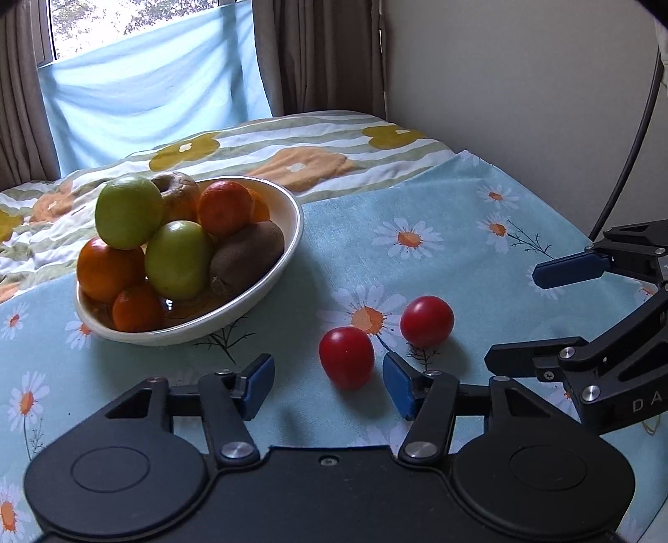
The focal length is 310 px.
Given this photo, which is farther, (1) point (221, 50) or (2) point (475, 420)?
(1) point (221, 50)

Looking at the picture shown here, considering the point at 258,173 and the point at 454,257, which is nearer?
the point at 454,257

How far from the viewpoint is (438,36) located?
76.6cm

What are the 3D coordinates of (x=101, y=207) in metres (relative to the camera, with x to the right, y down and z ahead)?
(-0.150, -0.054, 0.160)

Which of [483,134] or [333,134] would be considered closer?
[483,134]

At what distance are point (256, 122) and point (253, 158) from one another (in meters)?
0.358

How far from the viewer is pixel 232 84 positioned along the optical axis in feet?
3.915

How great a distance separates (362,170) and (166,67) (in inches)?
44.28

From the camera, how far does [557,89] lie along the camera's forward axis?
488 millimetres

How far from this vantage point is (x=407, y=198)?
0.308 m

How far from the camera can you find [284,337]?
19.5 cm

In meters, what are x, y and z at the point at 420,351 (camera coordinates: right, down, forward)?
(0.056, 0.038, 0.183)

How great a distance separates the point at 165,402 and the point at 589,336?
0.269m

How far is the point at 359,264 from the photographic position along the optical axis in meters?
0.240

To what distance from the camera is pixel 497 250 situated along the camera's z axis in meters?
0.246

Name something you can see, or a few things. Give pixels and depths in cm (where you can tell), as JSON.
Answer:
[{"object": "cream bowl", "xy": [288, 247], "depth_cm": 20.2}, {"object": "wall", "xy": [522, 84], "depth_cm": 58.2}, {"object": "black cable", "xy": [643, 124]}]

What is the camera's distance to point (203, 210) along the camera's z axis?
0.188m

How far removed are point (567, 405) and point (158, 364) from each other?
0.876 feet
